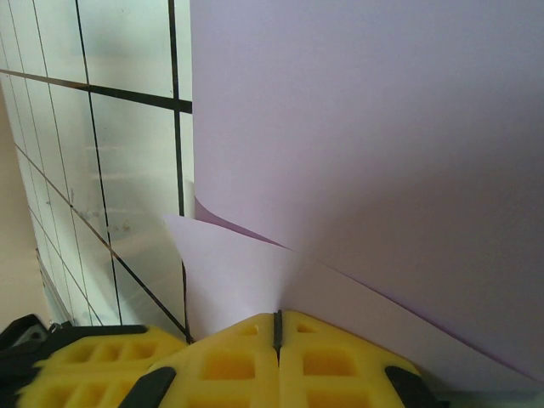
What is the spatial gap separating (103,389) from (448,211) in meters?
0.12

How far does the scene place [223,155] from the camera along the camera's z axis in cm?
10.1

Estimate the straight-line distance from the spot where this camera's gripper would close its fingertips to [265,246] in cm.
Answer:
2.4

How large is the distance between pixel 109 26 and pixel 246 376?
0.15 metres

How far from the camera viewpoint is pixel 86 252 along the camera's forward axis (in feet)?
0.92

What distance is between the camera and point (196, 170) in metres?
0.12

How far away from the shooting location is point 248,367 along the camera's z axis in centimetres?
7.2

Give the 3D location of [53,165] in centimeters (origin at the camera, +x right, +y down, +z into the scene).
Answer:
(-19.8, -3.9, 30.3)

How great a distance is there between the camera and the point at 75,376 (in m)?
0.12

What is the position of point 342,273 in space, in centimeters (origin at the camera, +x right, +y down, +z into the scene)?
(1.6, 1.5, 7.7)

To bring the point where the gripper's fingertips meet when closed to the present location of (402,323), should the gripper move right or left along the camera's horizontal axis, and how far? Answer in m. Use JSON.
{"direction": "right", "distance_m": 0.024}

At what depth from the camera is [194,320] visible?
14.4 cm

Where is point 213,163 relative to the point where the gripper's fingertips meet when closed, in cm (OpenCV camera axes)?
(-2.0, -4.8, 1.3)

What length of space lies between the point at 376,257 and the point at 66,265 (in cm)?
40.0

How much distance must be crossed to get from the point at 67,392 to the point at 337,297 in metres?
0.10

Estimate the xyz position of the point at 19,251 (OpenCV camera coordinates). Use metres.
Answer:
(-0.436, 0.075, 0.576)

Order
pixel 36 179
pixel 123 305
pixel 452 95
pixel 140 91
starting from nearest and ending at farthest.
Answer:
pixel 452 95 < pixel 140 91 < pixel 123 305 < pixel 36 179

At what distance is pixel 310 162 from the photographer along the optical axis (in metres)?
0.08

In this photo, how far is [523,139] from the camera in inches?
1.83

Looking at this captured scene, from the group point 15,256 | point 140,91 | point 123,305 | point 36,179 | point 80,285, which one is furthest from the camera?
point 15,256

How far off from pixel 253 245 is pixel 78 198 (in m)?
0.22

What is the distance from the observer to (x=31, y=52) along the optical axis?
273 mm

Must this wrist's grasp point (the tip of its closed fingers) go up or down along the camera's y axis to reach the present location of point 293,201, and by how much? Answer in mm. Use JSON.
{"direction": "up", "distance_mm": 36}

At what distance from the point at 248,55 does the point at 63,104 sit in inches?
8.15

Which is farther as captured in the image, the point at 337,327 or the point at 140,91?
the point at 140,91

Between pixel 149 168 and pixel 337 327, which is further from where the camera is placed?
pixel 149 168

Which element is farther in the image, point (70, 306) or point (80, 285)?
point (70, 306)
